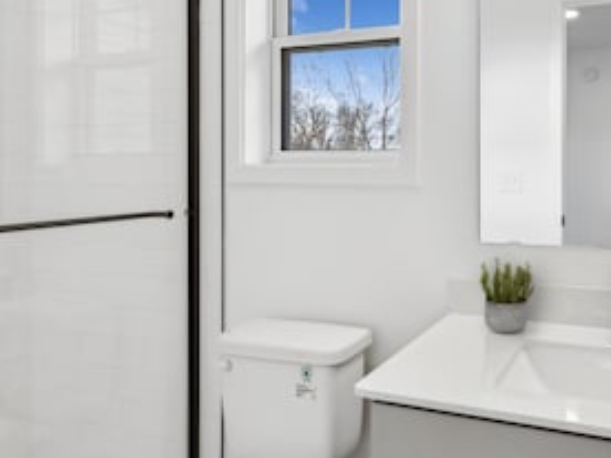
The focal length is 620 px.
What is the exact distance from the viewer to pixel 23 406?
214 cm

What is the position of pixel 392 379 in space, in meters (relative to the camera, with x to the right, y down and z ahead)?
(0.19, 0.30, 1.28)

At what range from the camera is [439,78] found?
1.68m

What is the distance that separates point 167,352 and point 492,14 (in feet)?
4.90

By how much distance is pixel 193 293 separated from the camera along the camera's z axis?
2178 millimetres

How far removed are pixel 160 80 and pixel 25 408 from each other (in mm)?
1072

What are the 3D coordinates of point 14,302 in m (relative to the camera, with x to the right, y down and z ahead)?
(-0.85, 0.20, 2.12)

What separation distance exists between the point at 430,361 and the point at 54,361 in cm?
131

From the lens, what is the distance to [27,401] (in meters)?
2.15

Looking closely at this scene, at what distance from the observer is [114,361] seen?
2.19 m

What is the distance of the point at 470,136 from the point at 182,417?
1345mm

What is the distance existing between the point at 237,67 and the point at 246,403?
1029 mm

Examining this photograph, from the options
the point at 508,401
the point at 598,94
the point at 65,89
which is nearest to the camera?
the point at 508,401

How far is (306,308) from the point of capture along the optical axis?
1.99 metres

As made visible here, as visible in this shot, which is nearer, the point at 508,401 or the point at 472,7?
the point at 508,401

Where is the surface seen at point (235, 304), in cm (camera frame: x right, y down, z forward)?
(-20, 23, 214)

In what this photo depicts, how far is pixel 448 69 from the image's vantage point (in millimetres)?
1667

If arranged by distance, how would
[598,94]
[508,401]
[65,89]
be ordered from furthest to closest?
1. [65,89]
2. [598,94]
3. [508,401]

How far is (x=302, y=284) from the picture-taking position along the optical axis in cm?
199

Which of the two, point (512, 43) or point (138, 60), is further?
point (138, 60)

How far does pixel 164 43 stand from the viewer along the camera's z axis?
82.1 inches

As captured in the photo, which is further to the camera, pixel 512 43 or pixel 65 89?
pixel 65 89

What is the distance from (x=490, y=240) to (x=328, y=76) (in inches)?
31.8
